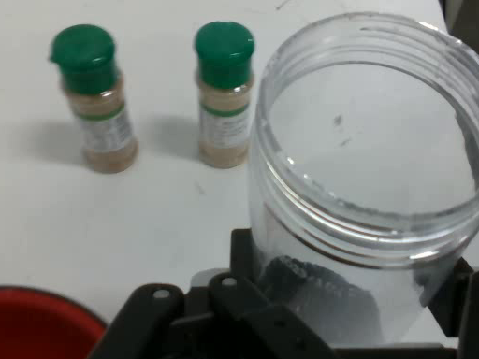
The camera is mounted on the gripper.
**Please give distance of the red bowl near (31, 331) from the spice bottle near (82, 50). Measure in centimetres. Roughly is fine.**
About 15 centimetres.

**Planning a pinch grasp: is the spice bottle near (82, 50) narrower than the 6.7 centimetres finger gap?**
yes

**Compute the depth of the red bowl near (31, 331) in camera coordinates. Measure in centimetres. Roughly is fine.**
About 29 centimetres.

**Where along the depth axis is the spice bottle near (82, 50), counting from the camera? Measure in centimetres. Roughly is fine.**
It's about 32 centimetres away.

